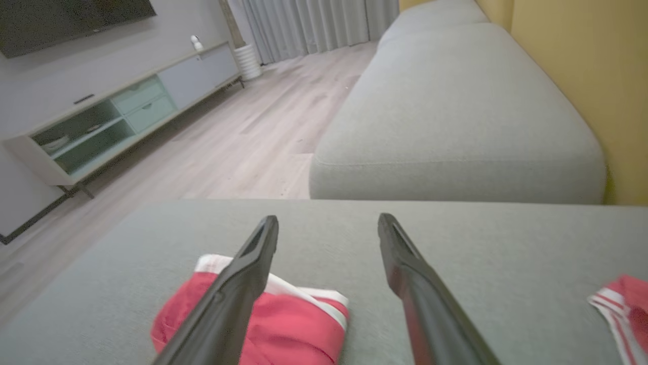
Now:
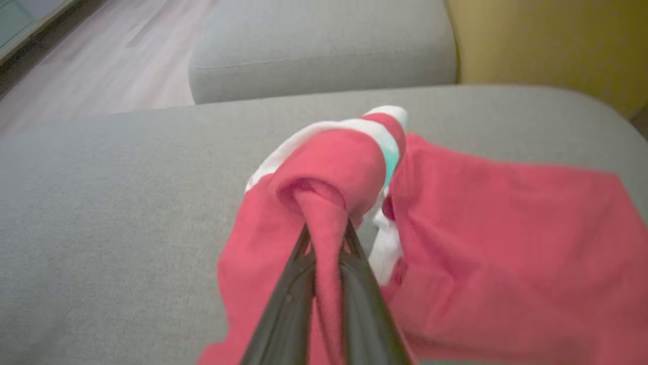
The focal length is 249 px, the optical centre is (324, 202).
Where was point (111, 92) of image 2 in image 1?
[223, 168]
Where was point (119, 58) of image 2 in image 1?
[233, 141]
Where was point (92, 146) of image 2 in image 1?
[234, 232]
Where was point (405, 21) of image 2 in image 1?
[543, 130]
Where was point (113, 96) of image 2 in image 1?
[224, 171]
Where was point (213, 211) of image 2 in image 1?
[381, 343]
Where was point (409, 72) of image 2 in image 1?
[555, 182]
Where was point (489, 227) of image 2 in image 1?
out of view
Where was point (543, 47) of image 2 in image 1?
out of view
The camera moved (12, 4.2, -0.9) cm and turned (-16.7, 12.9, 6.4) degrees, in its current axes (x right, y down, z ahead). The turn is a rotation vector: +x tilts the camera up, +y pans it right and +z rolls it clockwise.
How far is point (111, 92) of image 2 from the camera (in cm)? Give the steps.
Same point in image 1: (223, 168)
Lens distortion: too large to triangulate
Estimated depth ≈ 117.9 cm
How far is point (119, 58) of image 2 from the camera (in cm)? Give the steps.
Same point in image 1: (233, 141)
Lens distortion: too large to triangulate
Estimated depth ≈ 136.2 cm
